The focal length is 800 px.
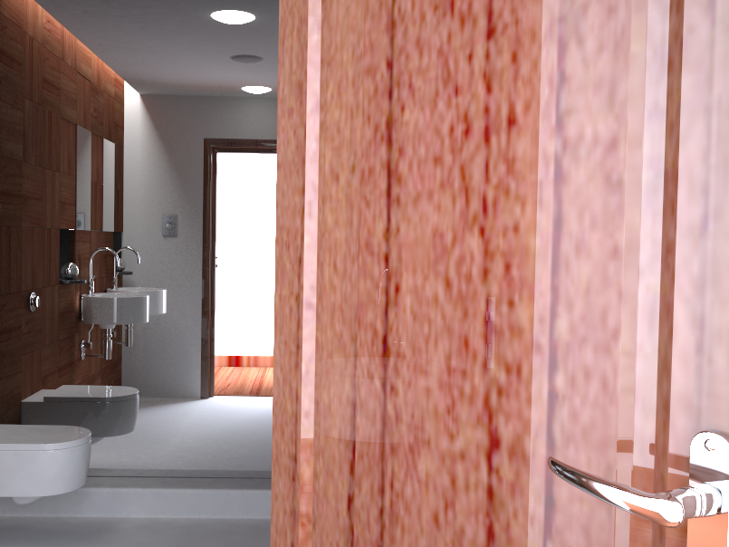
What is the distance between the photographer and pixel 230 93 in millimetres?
3608

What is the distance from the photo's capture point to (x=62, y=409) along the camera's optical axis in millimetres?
3608

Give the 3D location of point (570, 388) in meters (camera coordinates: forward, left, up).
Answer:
(0.55, -0.14, -0.08)

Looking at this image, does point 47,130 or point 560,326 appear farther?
point 47,130

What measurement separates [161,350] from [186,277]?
0.35m

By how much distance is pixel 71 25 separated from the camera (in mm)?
3544

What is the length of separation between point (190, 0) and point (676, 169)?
346 centimetres

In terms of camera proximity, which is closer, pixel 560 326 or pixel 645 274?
pixel 645 274

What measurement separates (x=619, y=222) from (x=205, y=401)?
3326mm

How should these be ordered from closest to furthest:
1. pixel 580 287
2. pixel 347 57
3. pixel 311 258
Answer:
1. pixel 580 287
2. pixel 347 57
3. pixel 311 258

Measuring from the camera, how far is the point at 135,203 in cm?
360

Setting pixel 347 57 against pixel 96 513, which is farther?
pixel 96 513

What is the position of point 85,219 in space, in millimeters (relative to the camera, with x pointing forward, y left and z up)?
(3583, 1264, 244)

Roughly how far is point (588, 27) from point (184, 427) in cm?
338

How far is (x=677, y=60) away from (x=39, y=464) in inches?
119

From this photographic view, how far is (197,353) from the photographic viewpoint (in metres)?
3.64

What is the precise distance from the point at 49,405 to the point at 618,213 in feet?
11.6

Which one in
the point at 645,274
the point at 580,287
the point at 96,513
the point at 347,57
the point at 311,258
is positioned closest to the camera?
the point at 645,274

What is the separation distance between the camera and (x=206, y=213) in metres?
3.62

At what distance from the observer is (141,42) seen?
357 centimetres

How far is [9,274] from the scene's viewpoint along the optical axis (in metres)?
3.57

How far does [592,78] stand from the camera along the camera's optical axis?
530 millimetres

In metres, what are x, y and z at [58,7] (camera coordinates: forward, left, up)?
(3.54, 1.37, 1.19)
